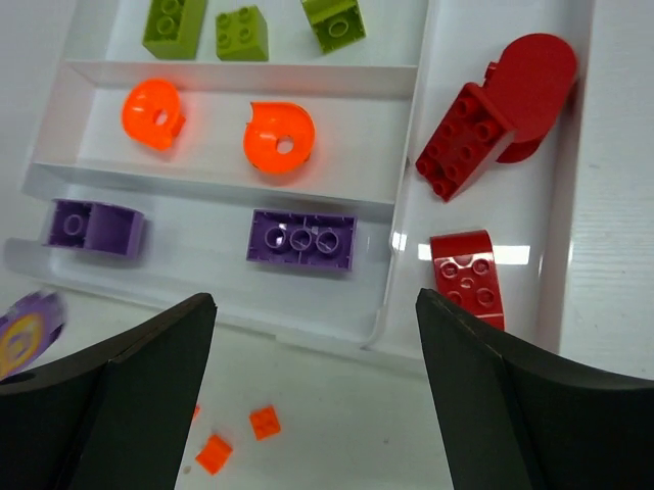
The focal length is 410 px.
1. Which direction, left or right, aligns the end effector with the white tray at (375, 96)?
Right
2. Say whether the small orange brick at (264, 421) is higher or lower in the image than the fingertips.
Lower
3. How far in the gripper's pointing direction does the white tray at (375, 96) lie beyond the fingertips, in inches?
6.3 inches
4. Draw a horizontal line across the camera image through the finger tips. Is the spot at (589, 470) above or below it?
Below
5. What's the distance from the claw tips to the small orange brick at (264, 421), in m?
0.135 metres
